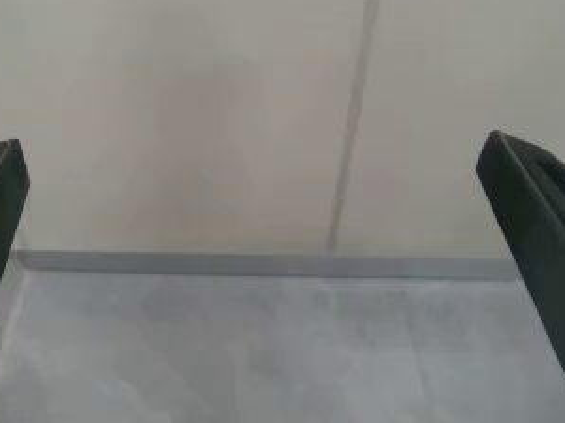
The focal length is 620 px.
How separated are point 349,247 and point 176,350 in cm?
25.8

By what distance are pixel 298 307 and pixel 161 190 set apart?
271 mm

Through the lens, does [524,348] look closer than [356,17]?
No

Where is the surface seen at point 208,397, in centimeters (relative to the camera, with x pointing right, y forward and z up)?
(-9.3, 76.3, -22.8)

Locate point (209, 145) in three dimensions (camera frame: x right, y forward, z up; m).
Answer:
(-0.079, 0.662, 0.071)

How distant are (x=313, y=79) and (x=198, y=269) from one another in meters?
0.374

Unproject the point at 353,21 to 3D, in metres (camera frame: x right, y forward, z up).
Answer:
(0.062, 0.564, 0.172)

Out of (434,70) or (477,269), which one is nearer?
(434,70)

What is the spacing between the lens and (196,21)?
553 millimetres

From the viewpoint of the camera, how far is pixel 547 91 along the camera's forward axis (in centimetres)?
63.5

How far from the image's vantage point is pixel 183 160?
675mm

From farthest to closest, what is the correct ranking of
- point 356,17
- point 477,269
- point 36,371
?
point 477,269 → point 36,371 → point 356,17

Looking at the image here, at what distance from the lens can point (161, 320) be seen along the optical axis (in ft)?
2.705

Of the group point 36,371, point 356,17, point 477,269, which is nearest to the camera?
point 356,17

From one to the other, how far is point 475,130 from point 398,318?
303 mm

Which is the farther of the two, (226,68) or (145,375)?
(145,375)

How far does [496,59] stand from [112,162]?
404 mm

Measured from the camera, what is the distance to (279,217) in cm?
75.1

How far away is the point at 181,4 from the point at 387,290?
1.678 feet

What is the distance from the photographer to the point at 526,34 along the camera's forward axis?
1.923 feet

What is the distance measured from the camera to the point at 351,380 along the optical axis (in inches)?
31.39

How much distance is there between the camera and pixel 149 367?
78.0 cm

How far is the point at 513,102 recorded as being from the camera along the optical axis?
0.643 meters
